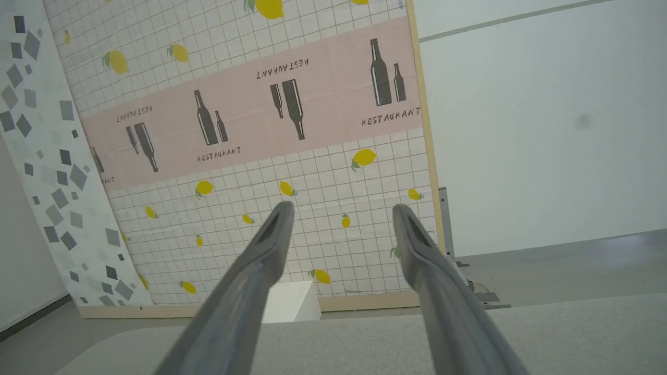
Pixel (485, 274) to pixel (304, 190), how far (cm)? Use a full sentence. Measured point to point, pixel (485, 274) and pixel (304, 190) are 76.4 centimetres apart.
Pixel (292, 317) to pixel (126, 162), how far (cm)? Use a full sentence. Measured point to point, pixel (292, 317) and pixel (126, 162) are 85.2 centimetres apart.
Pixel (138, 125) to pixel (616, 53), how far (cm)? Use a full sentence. Measured point to point, pixel (138, 125) and pixel (616, 53) are 161.3 centimetres apart.
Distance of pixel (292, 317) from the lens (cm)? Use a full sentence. Pixel (292, 317) has a depth from the camera of 75.7 centimetres.
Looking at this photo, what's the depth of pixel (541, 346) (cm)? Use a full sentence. Pixel (541, 346) sits 28.5 centimetres from the camera.
